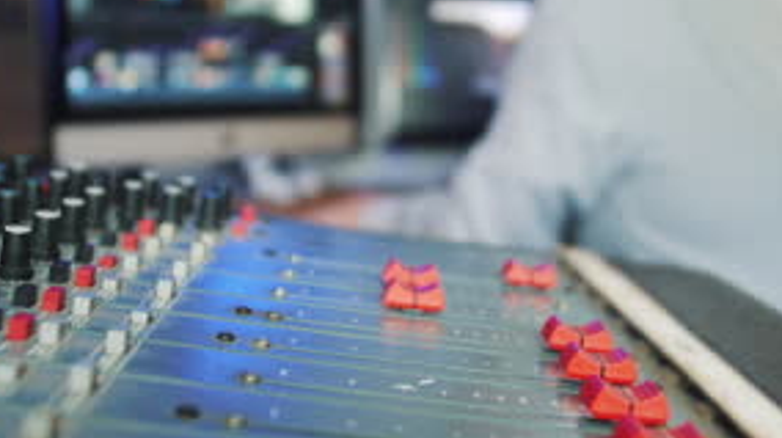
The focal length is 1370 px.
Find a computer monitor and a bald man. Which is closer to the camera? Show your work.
Computer monitor: at (205, 31), depth: about 259.8 cm
Bald man: at (659, 89), depth: about 200.7 cm
Comparison: 200.7 < 259.8
Closer to the camera: bald man
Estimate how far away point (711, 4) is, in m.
2.103
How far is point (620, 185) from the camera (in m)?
2.048
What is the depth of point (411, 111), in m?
2.976
